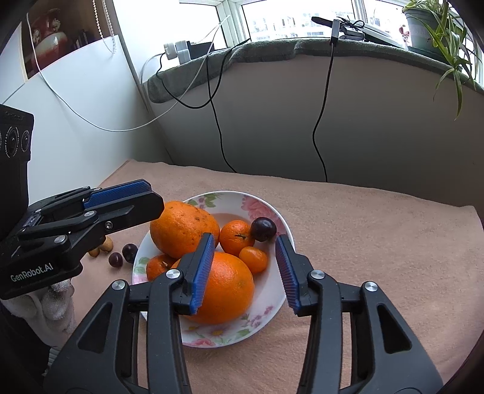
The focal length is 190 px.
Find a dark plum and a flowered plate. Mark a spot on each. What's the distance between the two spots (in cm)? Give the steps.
Dark plum: pixel (263, 227), depth ≈ 17.2 cm
Flowered plate: pixel (226, 205), depth ≈ 22.5 cm
Gap across the image ≈ 4.2 cm
Depth gap = 22.5 - 17.2 = 5.3 cm
Total distance = √(gap across the image² + depth gap²) = √(4.2² + 5.3²) = 6.8 cm
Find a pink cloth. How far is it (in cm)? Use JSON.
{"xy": [380, 232], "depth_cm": 16.7}
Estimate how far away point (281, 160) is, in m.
0.406
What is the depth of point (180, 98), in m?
0.411
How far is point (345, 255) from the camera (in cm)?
16.4
